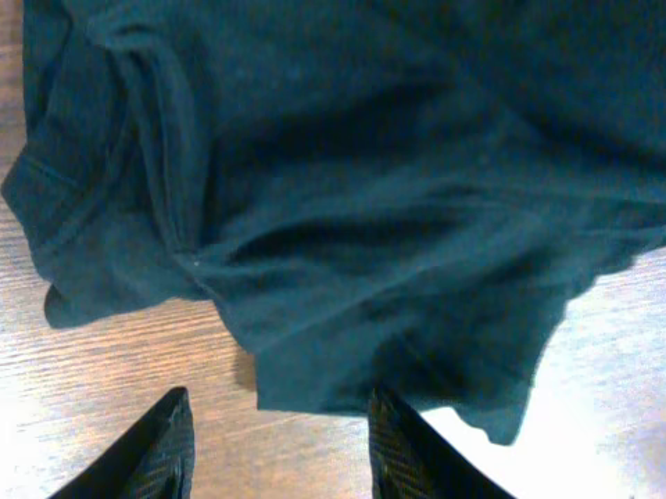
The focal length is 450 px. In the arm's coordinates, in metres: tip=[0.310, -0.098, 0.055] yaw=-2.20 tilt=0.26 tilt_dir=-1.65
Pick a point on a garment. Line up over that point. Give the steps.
Garment: at (376, 171)
Where the gripper would land: (250, 320)
Offset right in the picture ~ 0.036 m
Offset up in the picture ~ 0.044 m
Picture right, in the arm's axes = (cos(yaw), sin(yaw)) = (cos(-2.20), sin(-2.20)) = (-0.589, -0.808)
Picture up, in the arm's axes = (-sin(yaw), cos(yaw)) = (0.808, -0.589)
Move = offset right * picture right + offset up * picture up = 0.036 * (-0.589, -0.808) + 0.044 * (0.808, -0.589) = (0.014, -0.055) m
New position = tip + move = (0.310, -0.098) + (0.014, -0.055) = (0.324, -0.153) m
Length of the move = sqrt(0.014**2 + (-0.055)**2) = 0.057 m
Already lined up (within 0.02 m)? 0.057 >= 0.02, so no
